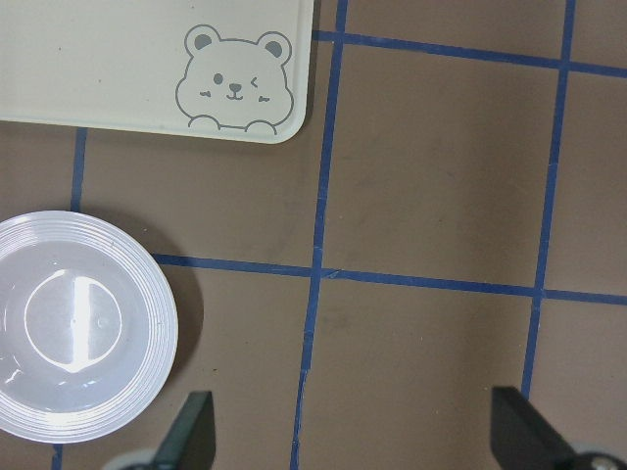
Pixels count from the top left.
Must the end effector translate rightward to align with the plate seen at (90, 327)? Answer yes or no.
no

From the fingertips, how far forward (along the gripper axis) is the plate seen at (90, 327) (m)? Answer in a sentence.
That'd be 0.291 meters.

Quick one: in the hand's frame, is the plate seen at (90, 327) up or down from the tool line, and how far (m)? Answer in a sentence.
It's 0.068 meters down.

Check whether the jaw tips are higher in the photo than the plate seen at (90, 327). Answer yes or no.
No.

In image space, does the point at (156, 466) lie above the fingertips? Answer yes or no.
No.

